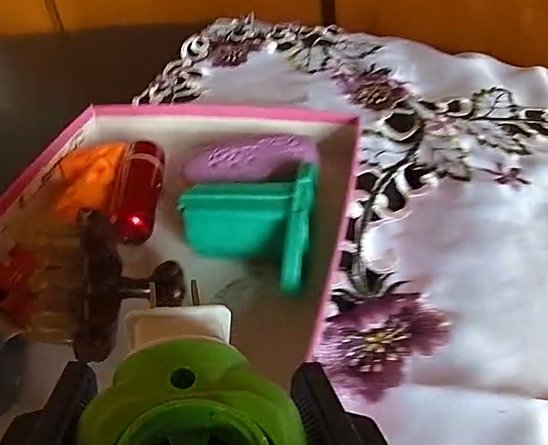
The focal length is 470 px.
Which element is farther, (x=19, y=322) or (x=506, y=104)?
(x=506, y=104)

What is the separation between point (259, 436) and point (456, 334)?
0.140m

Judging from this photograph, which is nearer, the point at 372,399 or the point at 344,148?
the point at 372,399

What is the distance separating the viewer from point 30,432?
7.8cm

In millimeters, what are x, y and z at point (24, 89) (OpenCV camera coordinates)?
(-255, -145, 431)

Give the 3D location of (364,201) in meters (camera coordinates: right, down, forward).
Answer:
(0.050, -0.012, 0.259)

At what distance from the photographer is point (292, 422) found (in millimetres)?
90

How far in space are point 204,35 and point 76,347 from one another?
0.368 meters

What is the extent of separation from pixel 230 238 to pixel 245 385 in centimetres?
12.3

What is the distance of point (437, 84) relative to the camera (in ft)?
1.149

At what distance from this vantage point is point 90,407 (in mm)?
88

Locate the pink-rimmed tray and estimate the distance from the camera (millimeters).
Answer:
[337, 210], 218 millimeters

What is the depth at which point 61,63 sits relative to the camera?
468 millimetres

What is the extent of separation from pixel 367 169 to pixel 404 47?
18.7cm

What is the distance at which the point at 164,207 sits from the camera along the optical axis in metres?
0.260

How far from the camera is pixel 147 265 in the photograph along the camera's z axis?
23.0 cm

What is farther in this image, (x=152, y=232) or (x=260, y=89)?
(x=260, y=89)

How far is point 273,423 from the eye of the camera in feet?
0.287
